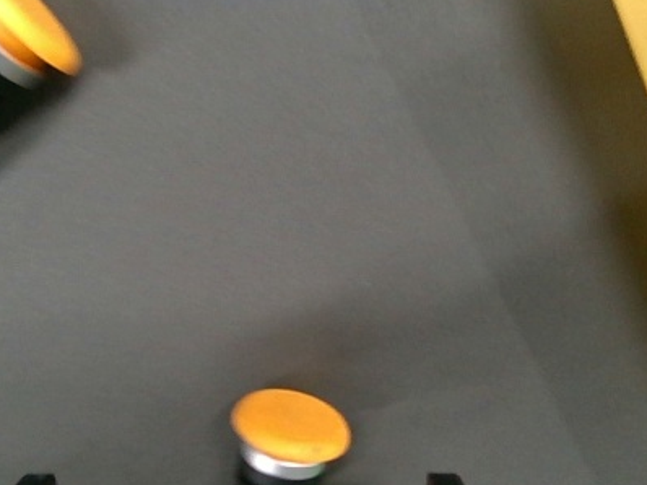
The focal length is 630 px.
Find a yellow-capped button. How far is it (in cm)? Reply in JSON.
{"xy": [290, 425], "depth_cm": 21.0}
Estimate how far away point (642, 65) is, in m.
0.179
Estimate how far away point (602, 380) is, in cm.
23.3
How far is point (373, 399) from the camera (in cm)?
23.2
